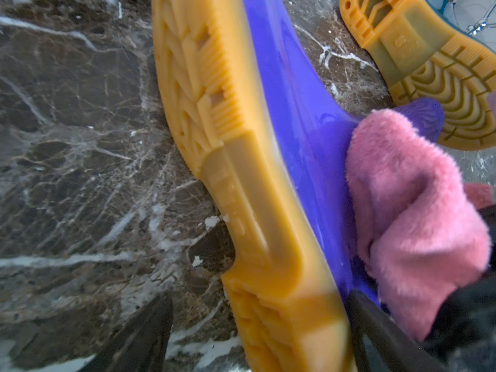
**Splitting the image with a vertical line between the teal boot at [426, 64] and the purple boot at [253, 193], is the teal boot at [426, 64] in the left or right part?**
right

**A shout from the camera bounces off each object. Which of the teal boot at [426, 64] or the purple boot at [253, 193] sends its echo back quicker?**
the purple boot

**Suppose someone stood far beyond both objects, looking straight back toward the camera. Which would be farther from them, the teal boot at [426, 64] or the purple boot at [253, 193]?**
the purple boot

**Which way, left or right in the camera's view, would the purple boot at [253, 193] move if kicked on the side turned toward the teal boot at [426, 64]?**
left

